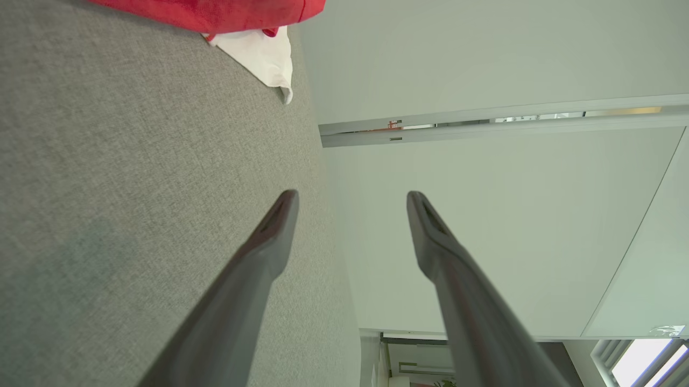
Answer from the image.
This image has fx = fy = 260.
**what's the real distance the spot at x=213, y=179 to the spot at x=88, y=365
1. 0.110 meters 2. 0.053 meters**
1

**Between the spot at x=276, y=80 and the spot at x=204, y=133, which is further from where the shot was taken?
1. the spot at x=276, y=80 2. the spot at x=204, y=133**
1

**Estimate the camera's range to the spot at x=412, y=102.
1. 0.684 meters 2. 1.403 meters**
1

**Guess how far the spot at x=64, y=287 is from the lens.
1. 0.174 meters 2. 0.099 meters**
2

